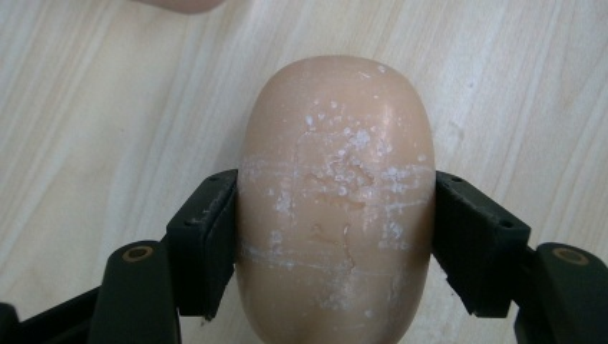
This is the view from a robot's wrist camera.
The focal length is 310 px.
Behind the soap bar at (x=336, y=194), at a greater camera distance, sits the point at (x=202, y=85), by 5.9 cm.
